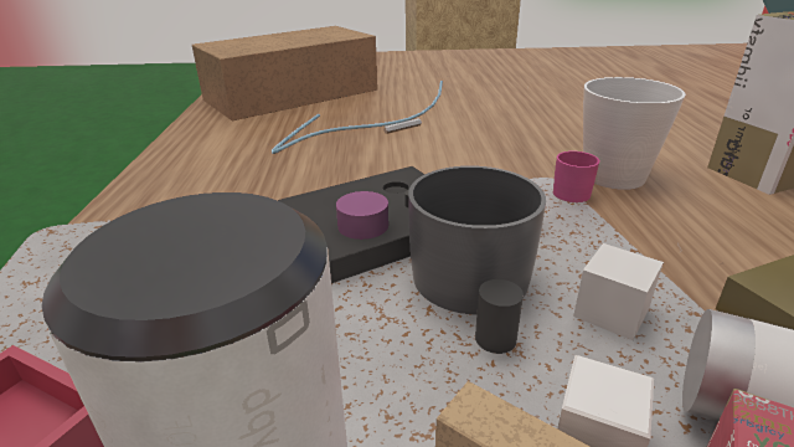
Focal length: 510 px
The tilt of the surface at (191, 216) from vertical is 90°.
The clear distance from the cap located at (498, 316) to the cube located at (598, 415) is 0.04 m.
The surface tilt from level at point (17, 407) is 0°.
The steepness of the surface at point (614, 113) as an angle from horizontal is 83°.
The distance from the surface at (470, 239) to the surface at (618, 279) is 0.08 m.
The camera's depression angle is 30°.
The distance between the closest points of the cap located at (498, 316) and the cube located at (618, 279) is 0.04 m.
